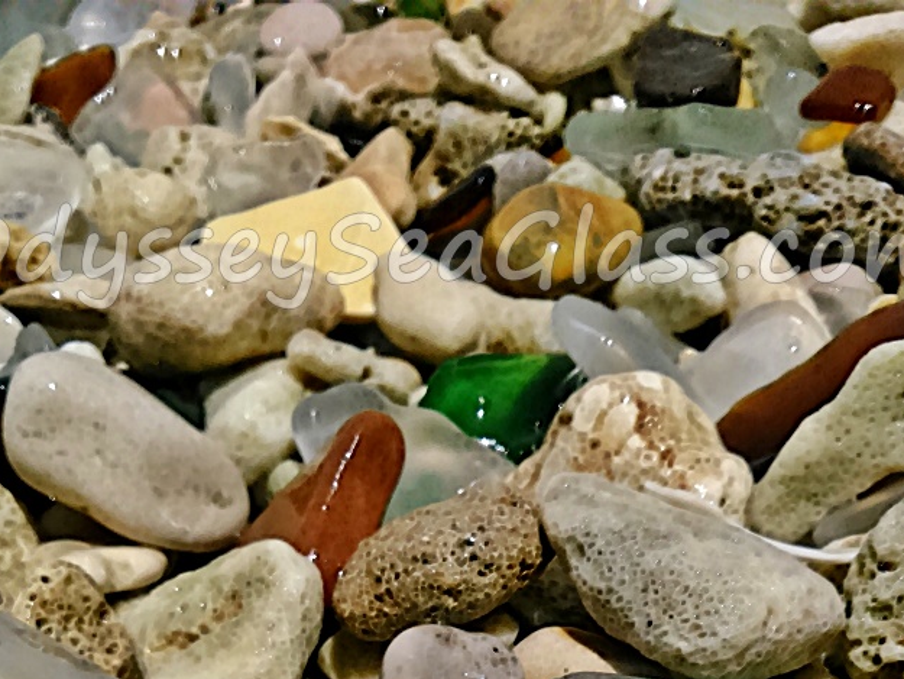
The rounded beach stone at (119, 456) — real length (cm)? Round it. About 3 centimetres, I think.
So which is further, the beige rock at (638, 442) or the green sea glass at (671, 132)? That would be the green sea glass.
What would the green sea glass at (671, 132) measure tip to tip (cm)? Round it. It's 3 centimetres long.
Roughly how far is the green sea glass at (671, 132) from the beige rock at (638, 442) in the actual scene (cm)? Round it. Best guess: 6 centimetres.
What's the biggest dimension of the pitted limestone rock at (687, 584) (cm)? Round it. Probably 3 centimetres.
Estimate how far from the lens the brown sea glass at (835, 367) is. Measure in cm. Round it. 19 centimetres from the camera.
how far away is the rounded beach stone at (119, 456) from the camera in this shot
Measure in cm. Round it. The camera is 19 centimetres from the rounded beach stone at (119, 456).
